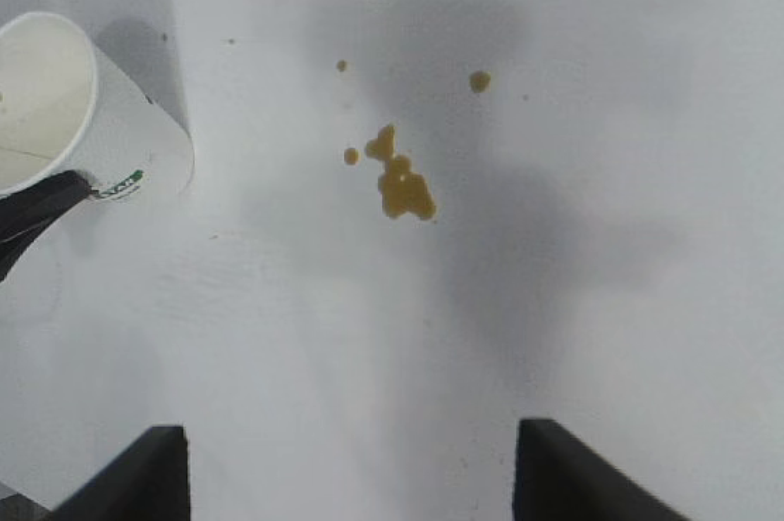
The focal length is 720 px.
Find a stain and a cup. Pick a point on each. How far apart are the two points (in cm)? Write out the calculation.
Stain: at (403, 187), depth ≈ 34.8 cm
Cup: at (37, 106), depth ≈ 35.7 cm
Offset across the image ≈ 18.3 cm
Depth offset = 35.7 - 34.8 = 0.9 cm
Distance = sqrt(offset across the image^2 + depth offset^2) = sqrt(18.3^2 + 0.9^2) = 18.3 cm
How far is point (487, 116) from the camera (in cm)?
32.3
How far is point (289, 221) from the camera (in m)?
0.387
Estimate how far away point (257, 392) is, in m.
0.404
